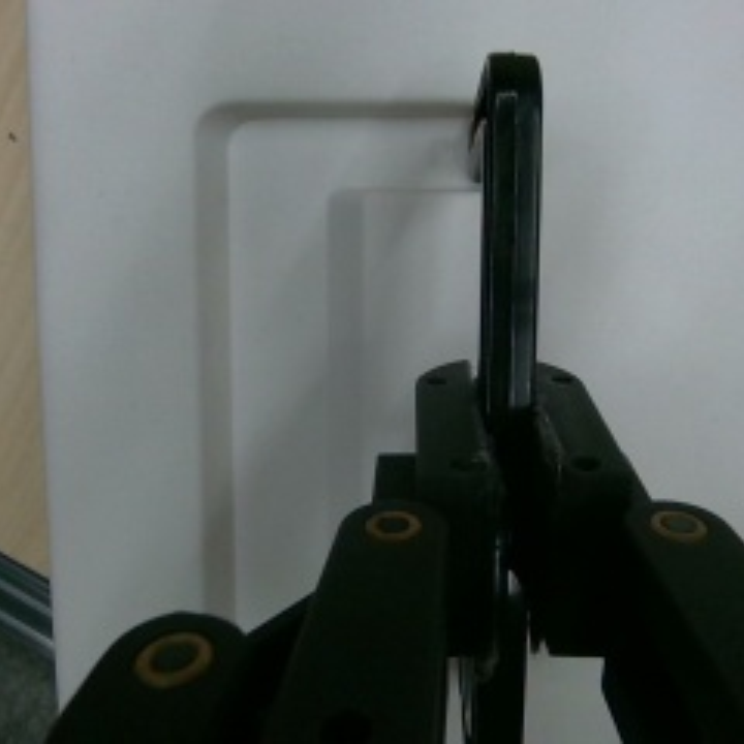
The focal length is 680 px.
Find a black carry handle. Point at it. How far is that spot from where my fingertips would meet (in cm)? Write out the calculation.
Where the fingertips would meet: pixel (491, 417), depth ≈ 11.4 cm
Black carry handle: pixel (509, 100), depth ≈ 8.8 cm
Ahead = object depth - fingertip depth = 8.8 - 11.4 = -2.6 cm
Right of the fingertips ≈ 0.0 cm
Down from the fingertips ≈ -4.3 cm
Straight-line distance = √(ahead² + right² + down²) = √((-2.6)² + 0.0² + (-4.3)²) = 5.0 cm
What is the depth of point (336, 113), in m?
0.163
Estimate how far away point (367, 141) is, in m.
0.165
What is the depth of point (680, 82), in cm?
16.5
